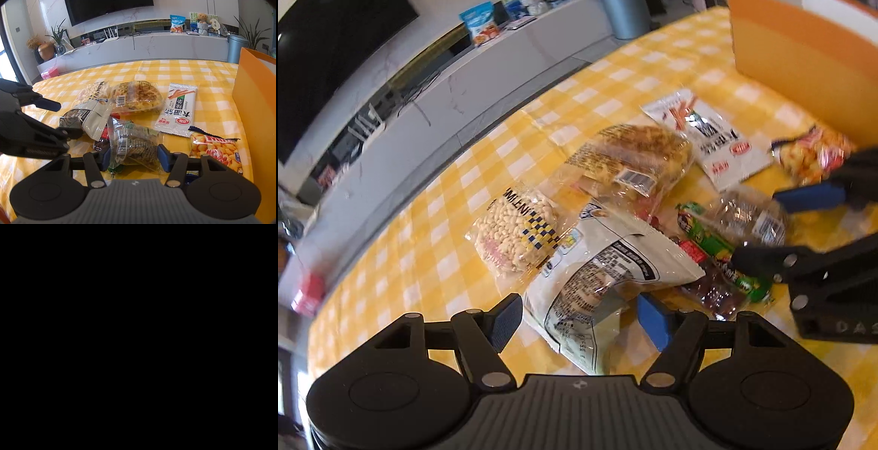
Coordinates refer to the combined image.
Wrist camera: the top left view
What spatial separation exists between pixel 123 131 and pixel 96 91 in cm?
17.1

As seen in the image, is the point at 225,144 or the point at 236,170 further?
the point at 225,144

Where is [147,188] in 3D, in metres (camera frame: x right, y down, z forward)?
(0.006, 0.035, 0.055)

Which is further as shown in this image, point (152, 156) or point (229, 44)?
point (229, 44)

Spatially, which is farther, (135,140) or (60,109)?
(60,109)

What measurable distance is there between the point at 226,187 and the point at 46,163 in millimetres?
266

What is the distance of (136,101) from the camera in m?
0.21

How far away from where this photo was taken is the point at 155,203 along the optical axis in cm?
4.6

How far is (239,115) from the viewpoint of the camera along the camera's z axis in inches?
7.49

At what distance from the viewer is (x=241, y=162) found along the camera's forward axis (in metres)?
0.13

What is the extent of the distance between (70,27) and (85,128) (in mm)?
2240

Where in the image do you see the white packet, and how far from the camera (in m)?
(177, 110), 0.218 m

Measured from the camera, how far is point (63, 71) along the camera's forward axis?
1.91 m

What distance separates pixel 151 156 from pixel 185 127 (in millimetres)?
80

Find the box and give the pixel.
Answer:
[253, 107]

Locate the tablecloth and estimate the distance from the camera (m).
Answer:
(172, 72), 0.337 m

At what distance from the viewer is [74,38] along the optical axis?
1709mm

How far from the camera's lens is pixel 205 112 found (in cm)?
21.4

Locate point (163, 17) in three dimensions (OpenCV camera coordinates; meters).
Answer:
(0.352, -1.278, 1.273)

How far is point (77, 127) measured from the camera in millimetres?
190
